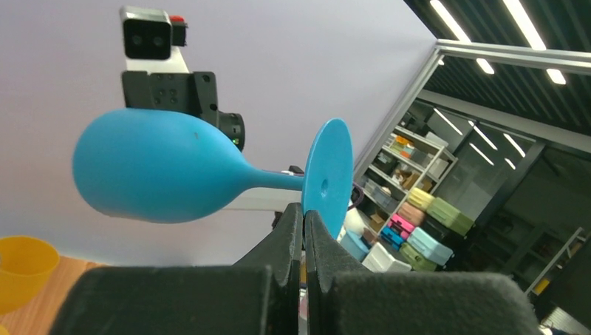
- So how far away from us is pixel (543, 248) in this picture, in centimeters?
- 349 cm
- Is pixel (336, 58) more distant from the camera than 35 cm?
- Yes
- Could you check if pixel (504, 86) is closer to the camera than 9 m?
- Yes
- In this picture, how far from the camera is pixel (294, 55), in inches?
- 30 in
